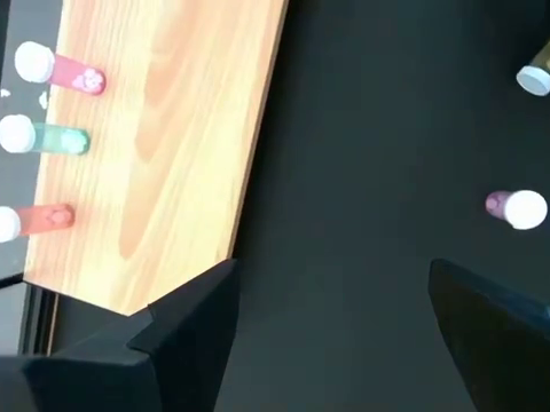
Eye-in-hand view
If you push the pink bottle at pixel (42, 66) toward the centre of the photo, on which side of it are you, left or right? left
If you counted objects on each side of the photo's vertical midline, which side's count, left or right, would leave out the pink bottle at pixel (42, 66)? right
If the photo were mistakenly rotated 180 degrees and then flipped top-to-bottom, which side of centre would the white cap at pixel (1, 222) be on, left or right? right
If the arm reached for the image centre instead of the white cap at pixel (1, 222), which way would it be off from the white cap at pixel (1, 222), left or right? right
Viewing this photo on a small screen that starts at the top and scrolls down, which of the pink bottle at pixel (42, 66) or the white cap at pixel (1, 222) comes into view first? the pink bottle
